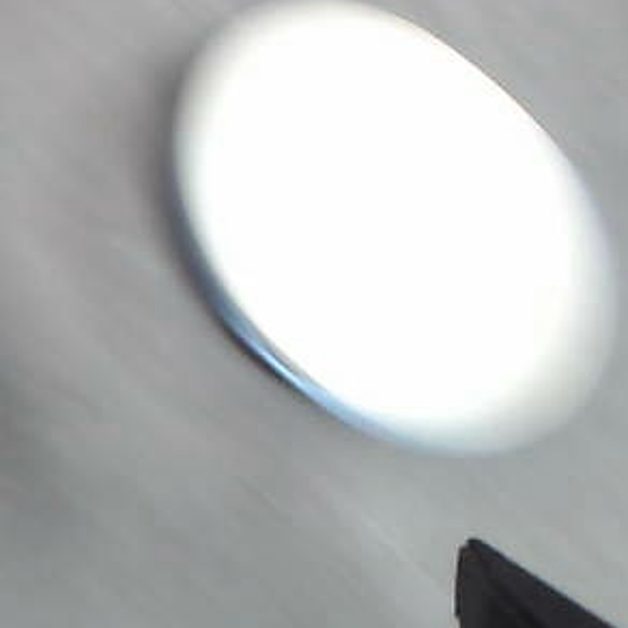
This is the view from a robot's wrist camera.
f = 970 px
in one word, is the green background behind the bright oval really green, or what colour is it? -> grey
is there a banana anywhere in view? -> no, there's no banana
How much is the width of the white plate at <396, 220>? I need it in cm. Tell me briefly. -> Something like 24.3 centimeters.
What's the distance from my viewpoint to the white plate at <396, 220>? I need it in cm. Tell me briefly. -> Close to 46.0 centimeters.
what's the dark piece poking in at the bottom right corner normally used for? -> it looks like part of a gripper, which is used for grabbing and holding things.
